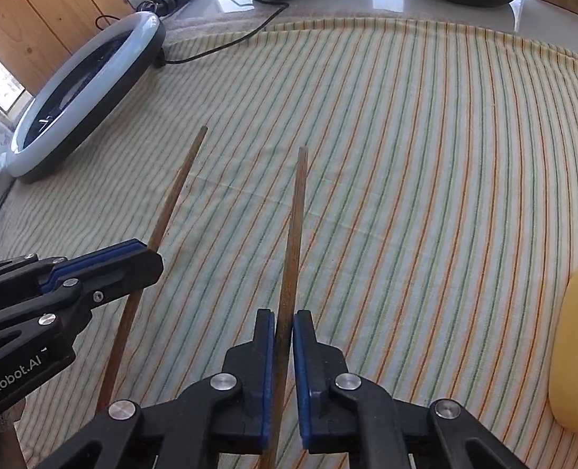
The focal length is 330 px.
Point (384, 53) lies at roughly two hundred thirty millimetres from the camera.
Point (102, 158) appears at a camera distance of two hundred fifty-four millimetres.
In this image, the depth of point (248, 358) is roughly ninety-two millimetres.
